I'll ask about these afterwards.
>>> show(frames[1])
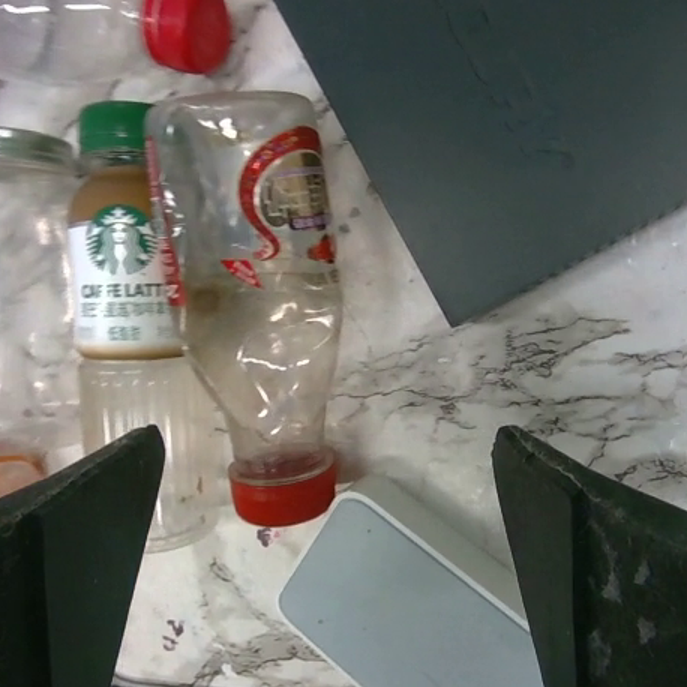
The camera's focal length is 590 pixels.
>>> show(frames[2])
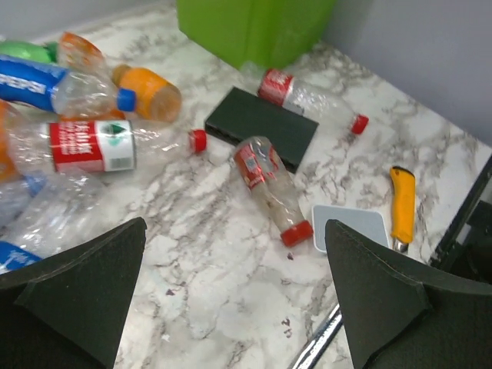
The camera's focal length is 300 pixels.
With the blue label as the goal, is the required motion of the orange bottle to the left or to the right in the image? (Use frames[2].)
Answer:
Left
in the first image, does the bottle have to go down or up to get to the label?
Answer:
Down
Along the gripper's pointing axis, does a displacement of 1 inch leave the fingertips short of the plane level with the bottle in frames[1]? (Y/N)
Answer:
Y
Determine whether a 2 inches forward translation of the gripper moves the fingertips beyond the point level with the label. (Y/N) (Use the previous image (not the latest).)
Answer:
N
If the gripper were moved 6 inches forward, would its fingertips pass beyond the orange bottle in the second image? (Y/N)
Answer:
N
